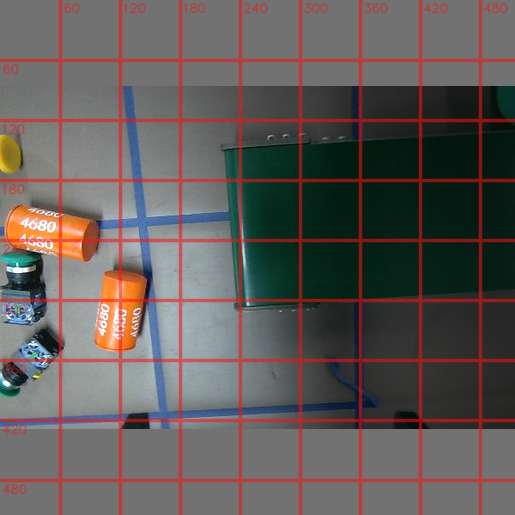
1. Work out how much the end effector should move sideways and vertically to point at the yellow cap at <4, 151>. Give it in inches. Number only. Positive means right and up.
(-10.1, 6.2)
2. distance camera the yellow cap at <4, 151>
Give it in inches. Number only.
15.9
